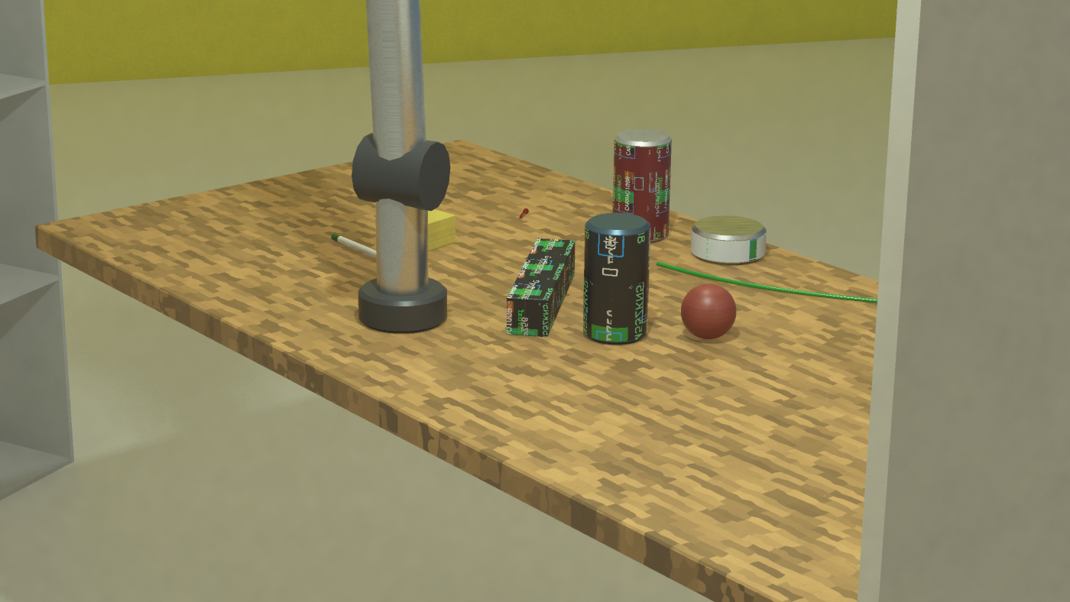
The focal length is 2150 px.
Prompt: In this picture, how far from the camera is the can at (616, 278) (meters)? Tell me briefly.
Response: About 2.15 m.

Prompt: Quick check: how far is the box at (540, 288) from the can at (616, 278) (meters)? Tell me briefly.
Response: Best guess: 0.10 m.

Prompt: How far back from the lens is the box at (540, 288) (meters)? Tell me briefly.
Response: 2.22 m or so.

Prompt: How far does the camera sit from the ball at (708, 311) (meters)? Tell me briefly.
Response: Depth: 2.16 m.

Prompt: Estimate the depth separation of pixel (205, 87) relative to pixel (403, 103). I need it in meters. Answer in a sentence.
Response: Pixel (205, 87) is farther by 3.60 m.

